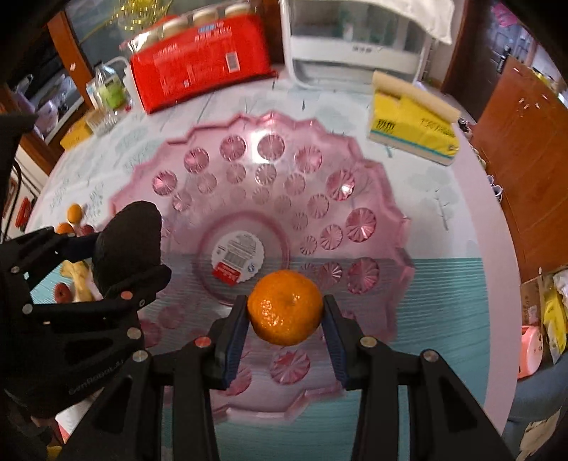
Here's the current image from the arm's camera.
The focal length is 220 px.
Comparing how far the orange tangerine seen at (285,306) and the avocado seen at (127,241) are from the camera, the nearer is the orange tangerine.
The range from the camera to the yellow tissue pack seen at (411,131) is 22.4 cm.
Measured from the camera, the point at (360,255) is 16.4 cm away.
